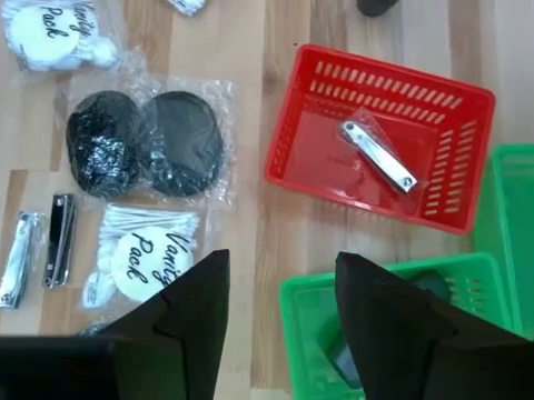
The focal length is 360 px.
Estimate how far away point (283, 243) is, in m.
0.307
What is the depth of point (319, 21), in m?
0.342
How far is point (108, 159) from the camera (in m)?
0.306
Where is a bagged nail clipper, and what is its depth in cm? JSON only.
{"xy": [379, 156], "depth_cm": 30.7}
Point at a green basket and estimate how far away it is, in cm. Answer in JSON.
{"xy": [313, 319], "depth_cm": 29.5}
